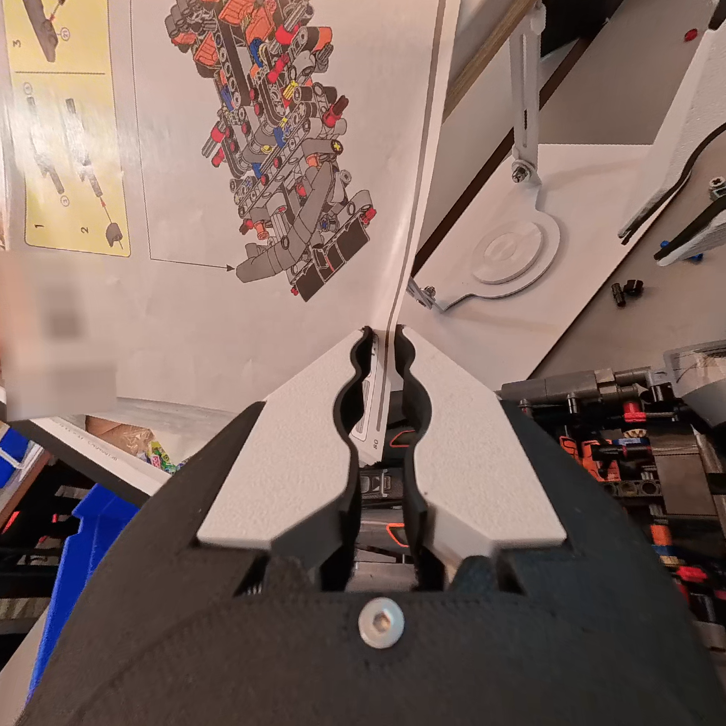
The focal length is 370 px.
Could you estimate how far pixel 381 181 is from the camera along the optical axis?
137 millimetres

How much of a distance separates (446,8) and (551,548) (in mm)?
157

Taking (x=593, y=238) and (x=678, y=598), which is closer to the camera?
(x=678, y=598)

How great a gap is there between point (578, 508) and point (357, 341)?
0.078 metres

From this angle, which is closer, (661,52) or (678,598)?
(678,598)

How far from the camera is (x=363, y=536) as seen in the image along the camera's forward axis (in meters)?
0.183

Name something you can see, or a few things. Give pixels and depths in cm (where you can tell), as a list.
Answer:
- instruction booklet page (231,168): 15.2 cm
- red stud (691,34)

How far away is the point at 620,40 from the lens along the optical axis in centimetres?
32.9

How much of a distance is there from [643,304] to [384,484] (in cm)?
19.6

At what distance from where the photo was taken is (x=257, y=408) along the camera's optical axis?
9.4cm

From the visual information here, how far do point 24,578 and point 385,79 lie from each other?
919 millimetres

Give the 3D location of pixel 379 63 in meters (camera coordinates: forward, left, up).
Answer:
(0.128, -0.006, 0.103)

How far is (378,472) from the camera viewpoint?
0.192 m

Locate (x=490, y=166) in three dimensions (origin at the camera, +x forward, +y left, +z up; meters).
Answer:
(0.377, -0.133, 0.204)

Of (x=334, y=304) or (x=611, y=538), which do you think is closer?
(x=611, y=538)

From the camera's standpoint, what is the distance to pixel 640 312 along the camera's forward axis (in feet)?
0.722

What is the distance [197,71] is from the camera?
0.145 metres

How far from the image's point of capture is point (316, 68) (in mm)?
133
